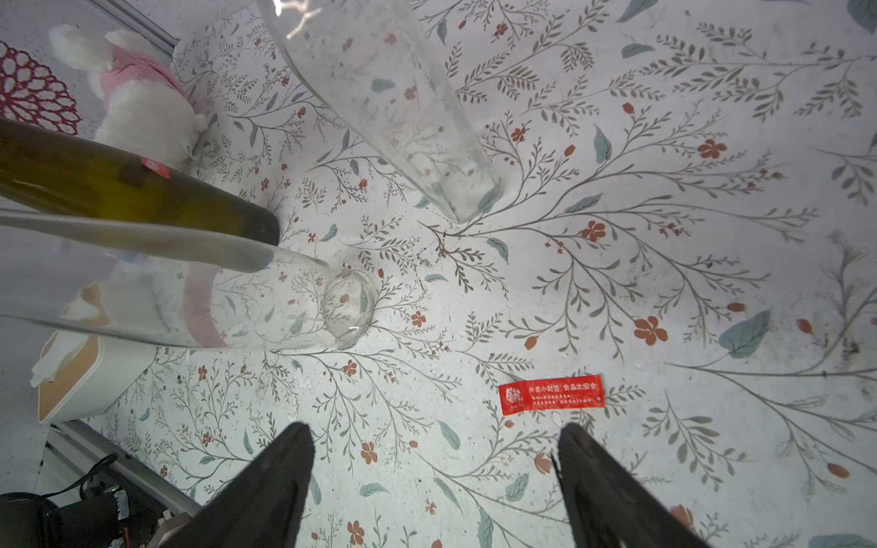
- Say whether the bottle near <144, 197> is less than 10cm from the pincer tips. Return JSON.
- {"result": false}
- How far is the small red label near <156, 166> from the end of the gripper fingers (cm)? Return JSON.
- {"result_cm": 35.4}
